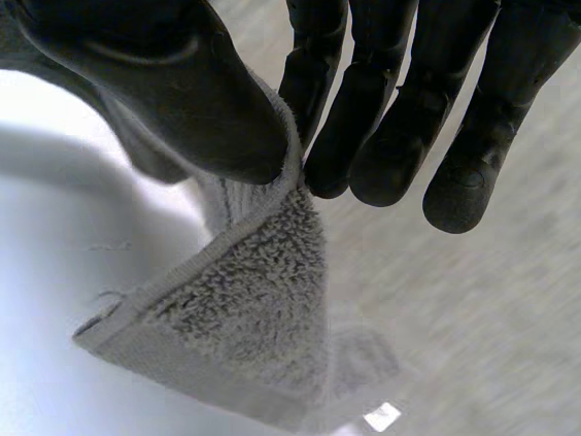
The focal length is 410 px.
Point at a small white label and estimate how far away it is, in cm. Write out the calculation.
Location: (385, 414)
Edges: (370, 426), (393, 406)
Size in the image = sqrt((393 - 370)**2 + (426 - 406)**2) = 30 px
Physical size ~ 4.5 cm
Distance from the camera = focal length * physical size / size in the image = 410 * 4.5 / 30 = 61.5 cm
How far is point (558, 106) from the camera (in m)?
0.54
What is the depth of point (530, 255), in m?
0.54
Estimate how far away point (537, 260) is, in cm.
53.2
